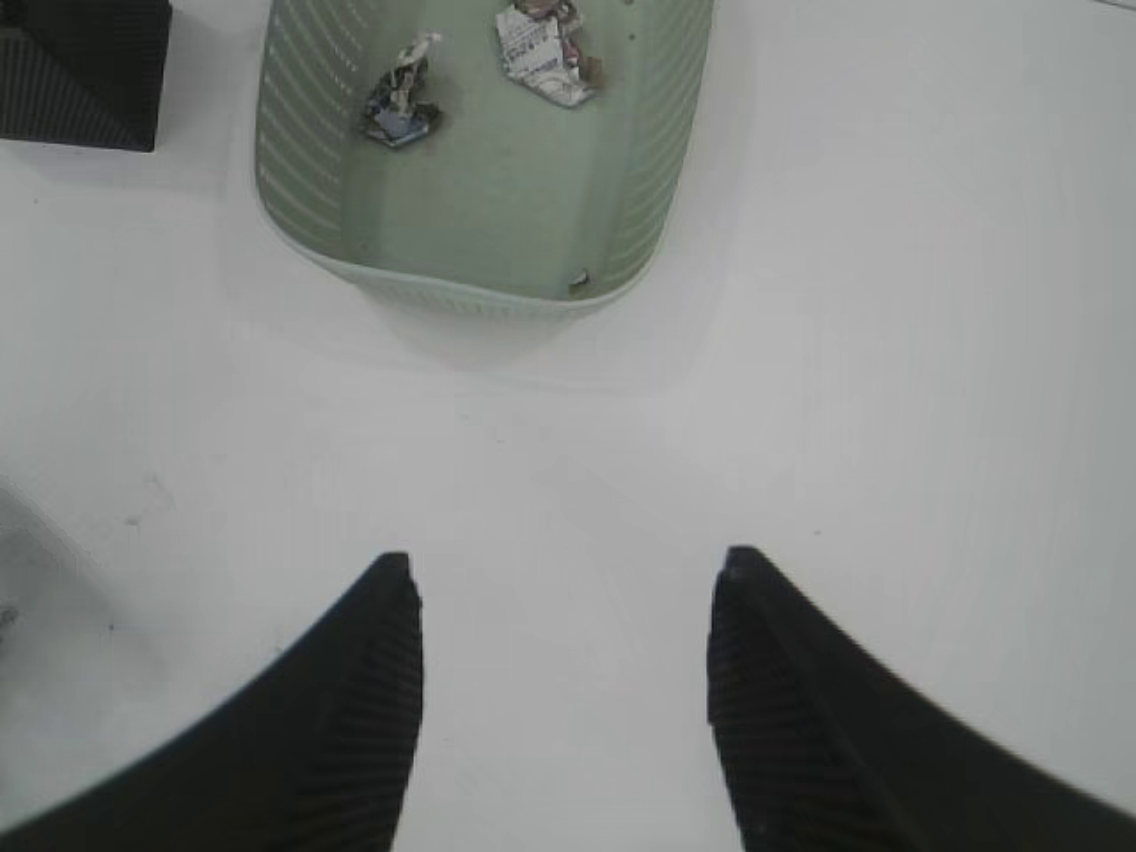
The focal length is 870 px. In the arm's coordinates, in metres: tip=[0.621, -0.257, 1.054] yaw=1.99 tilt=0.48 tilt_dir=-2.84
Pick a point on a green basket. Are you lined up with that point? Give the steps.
Green basket: pixel (639, 197)
Going straight down, the gripper lands at: (516, 477)
Offset right in the image ≈ 0.054 m
Offset up in the image ≈ 0.125 m
Image right, in the arm's axes = (cos(yaw), sin(yaw)) = (cos(1.99), sin(1.99)) = (-0.407, 0.913)
Image up, in the arm's axes = (-sin(yaw), cos(yaw)) = (-0.913, -0.407)
Move = offset right × image right + offset up × image up = 0.054 × (-0.407, 0.913) + 0.125 × (-0.913, -0.407) = (-0.136, -0.002) m
New position = tip + move = (0.621, -0.257) + (-0.136, -0.002) = (0.485, -0.259) m
Length of the move = √((-0.136)² + (-0.002)²) = 0.136 m
Lined up (within 0.02 m)? 0.136 ≥ 0.02, so no
